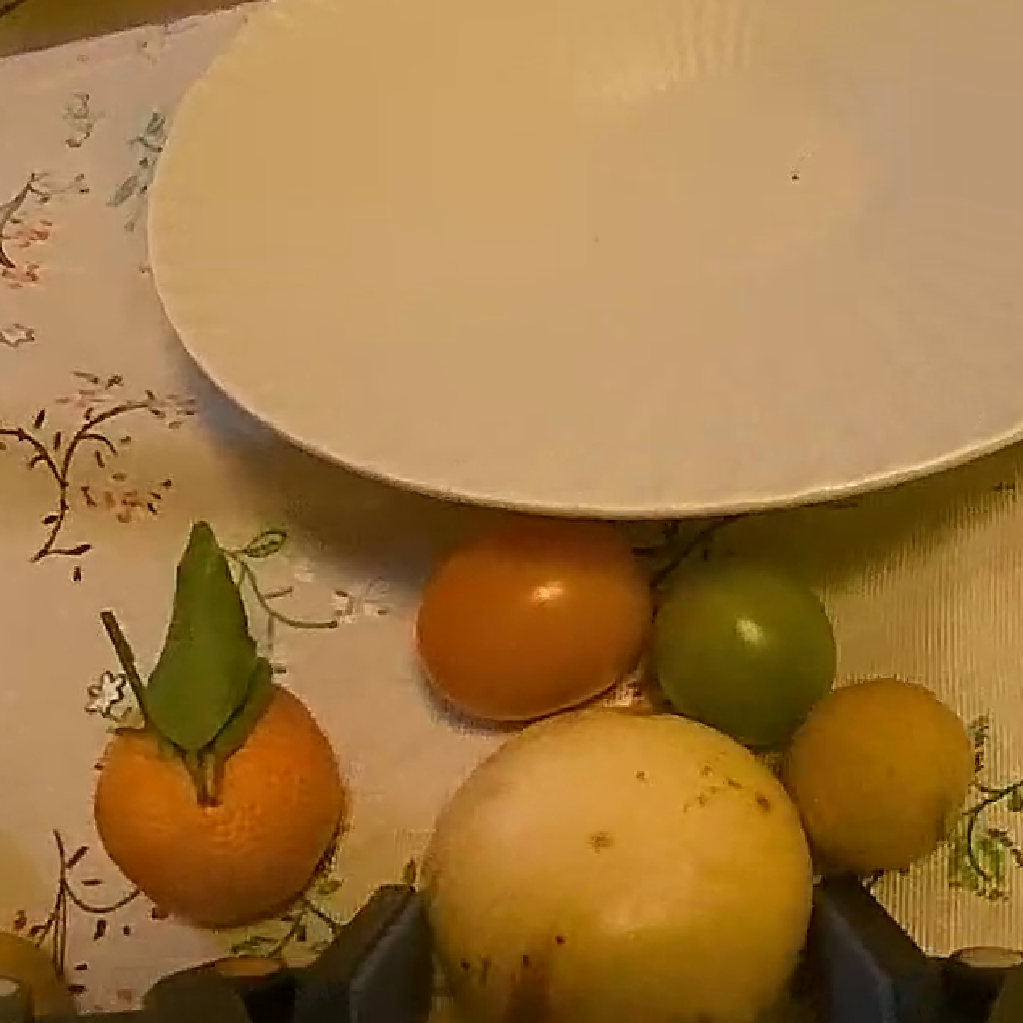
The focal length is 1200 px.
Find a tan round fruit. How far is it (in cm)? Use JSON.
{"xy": [622, 867], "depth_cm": 12.3}
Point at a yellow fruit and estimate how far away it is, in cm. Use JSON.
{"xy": [881, 759], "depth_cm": 15.1}
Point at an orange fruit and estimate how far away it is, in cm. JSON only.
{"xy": [236, 860], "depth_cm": 16.4}
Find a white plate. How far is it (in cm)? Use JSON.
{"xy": [738, 168], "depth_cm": 23.8}
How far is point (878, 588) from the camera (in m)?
0.185
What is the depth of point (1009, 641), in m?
0.176
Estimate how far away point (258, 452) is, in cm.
21.3
